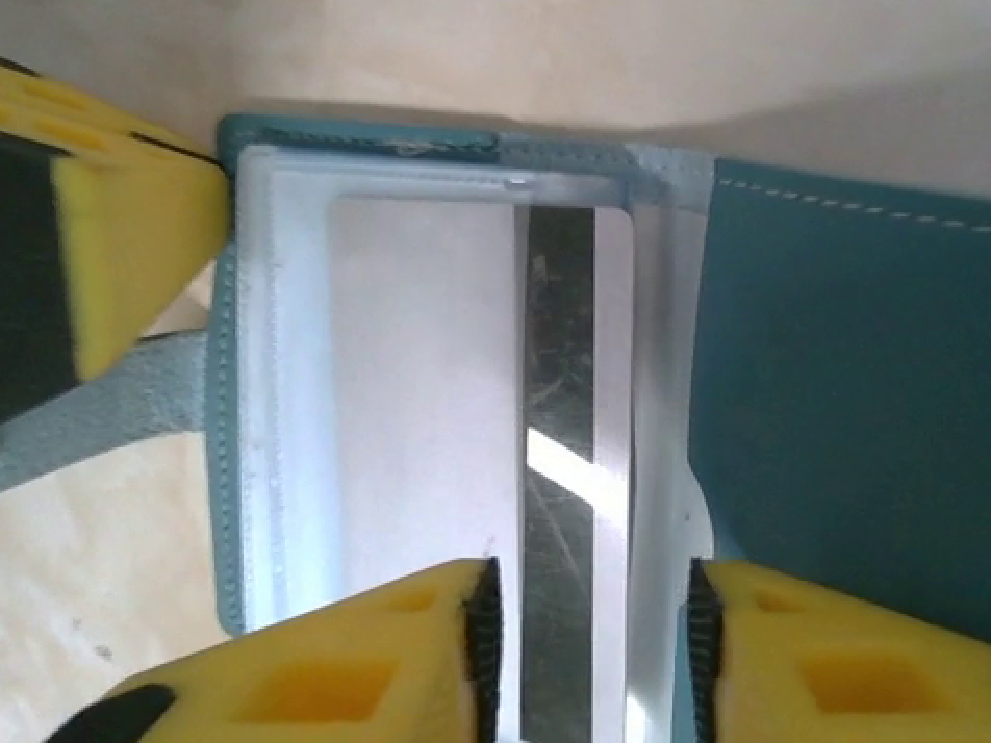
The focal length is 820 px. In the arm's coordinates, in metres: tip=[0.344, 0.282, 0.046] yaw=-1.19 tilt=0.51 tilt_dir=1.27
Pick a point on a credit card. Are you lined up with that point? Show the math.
Credit card: pixel (575, 406)
Where the gripper would land: (688, 488)
Gap right in the image ≈ -0.015 m
Gap up in the image ≈ 0.014 m
Image right, in the arm's axes = (cos(yaw), sin(yaw)) = (cos(-1.19), sin(-1.19)) = (0.372, -0.928)
Image up, in the arm's axes = (-sin(yaw), cos(yaw)) = (0.928, 0.372)
Move = gap right × image right + gap up × image up = -0.015 × (0.372, -0.928) + 0.014 × (0.928, 0.372) = (0.007, 0.019) m
New position = tip + move = (0.344, 0.282) + (0.007, 0.019) = (0.351, 0.301) m
Length of the move = √(0.007² + 0.019²) = 0.02025 m
Lined up (within 0.02 m)? 0.02025 ≥ 0.02, so no
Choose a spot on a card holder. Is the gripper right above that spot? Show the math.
Card holder: pixel (925, 386)
Where the gripper would land: (688, 488)
Gap right in the image ≈ 0.033 m
Gap up in the image ≈ 0.024 m
Image right, in the arm's axes = (cos(yaw), sin(yaw)) = (cos(-1.19), sin(-1.19)) = (0.372, -0.928)
Image up, in the arm's axes = (-sin(yaw), cos(yaw)) = (0.928, 0.372)
Move = gap right × image right + gap up × image up = 0.033 × (0.372, -0.928) + 0.024 × (0.928, 0.372) = (0.035, -0.022) m
New position = tip + move = (0.344, 0.282) + (0.035, -0.022) = (0.379, 0.260) m
Length of the move = √(0.035² + (-0.022)²) = 0.041 m
Lined up (within 0.02 m)? 0.041 ≥ 0.02, so no
